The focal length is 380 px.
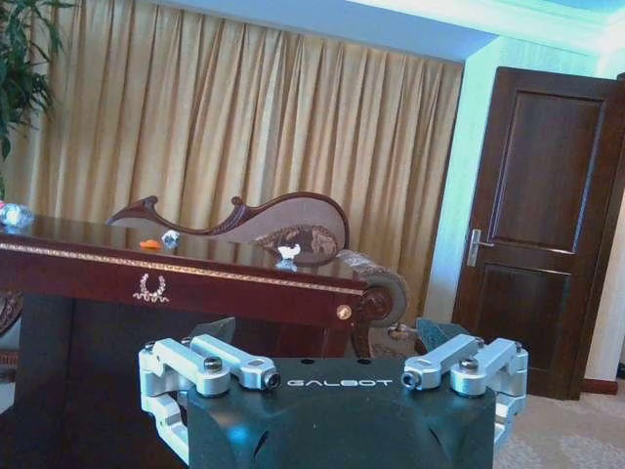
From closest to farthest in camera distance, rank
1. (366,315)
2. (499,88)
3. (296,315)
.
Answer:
(296,315) → (366,315) → (499,88)

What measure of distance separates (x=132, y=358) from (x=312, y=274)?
847 millimetres

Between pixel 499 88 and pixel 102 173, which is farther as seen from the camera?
pixel 102 173

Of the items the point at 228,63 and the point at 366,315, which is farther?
the point at 228,63

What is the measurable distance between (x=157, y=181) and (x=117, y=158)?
34.7 centimetres

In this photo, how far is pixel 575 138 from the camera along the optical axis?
2320 mm

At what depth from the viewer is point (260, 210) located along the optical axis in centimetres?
265.6

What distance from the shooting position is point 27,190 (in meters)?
2.93

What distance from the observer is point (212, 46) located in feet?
9.90

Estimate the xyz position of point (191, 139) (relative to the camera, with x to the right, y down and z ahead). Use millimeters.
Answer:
(-934, -783, 3056)

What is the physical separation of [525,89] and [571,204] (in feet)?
2.52

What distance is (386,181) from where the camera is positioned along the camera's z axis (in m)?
3.31

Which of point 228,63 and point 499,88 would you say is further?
point 228,63

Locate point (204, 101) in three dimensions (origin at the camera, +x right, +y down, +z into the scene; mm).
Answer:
(-830, -1087, 3047)

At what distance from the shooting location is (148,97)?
3.00 m

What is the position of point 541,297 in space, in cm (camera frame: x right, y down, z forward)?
(147.6, 38.5, 240.2)

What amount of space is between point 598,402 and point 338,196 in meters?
2.29

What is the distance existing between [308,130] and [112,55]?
1616mm

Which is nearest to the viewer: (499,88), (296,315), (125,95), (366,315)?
(296,315)

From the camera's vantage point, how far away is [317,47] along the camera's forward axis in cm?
311.8

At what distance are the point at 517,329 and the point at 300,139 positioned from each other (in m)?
2.11

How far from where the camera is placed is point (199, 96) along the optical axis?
3.04m

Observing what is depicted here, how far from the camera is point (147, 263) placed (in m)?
1.03
